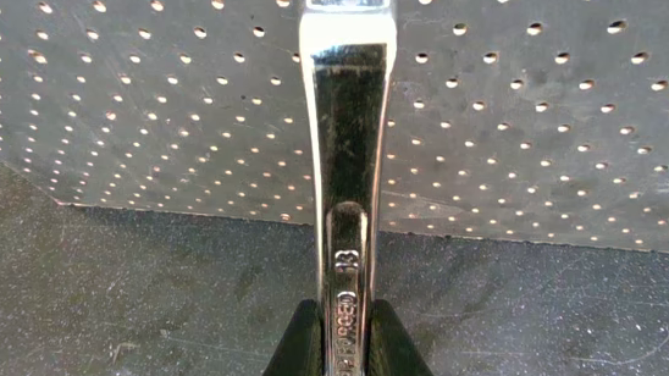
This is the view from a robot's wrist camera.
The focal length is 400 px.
what depth is the spot at pixel (130, 209) at
33.4 centimetres
Is the spot at pixel (471, 92) further back in the scene than the spot at pixel (524, 197)? Yes or no?
no
Please tell me the depth of the spot at pixel (446, 365) as seen from the camera.
24.5 centimetres
At what distance from the camera does the spot at pixel (598, 325) appear?
24.3 centimetres
